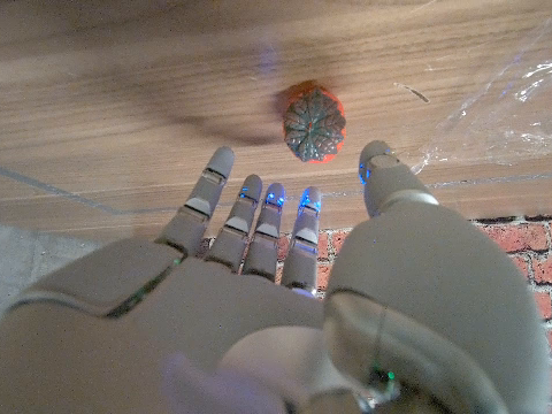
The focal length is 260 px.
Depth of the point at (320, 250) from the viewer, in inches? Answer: About 24.0 inches
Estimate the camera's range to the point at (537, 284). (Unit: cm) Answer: About 53.5 centimetres
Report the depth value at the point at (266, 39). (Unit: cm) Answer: About 13.0 centimetres
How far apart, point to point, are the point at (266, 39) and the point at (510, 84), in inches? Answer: About 6.4 inches
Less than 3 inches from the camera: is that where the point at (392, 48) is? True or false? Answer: False
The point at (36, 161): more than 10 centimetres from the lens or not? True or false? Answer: True
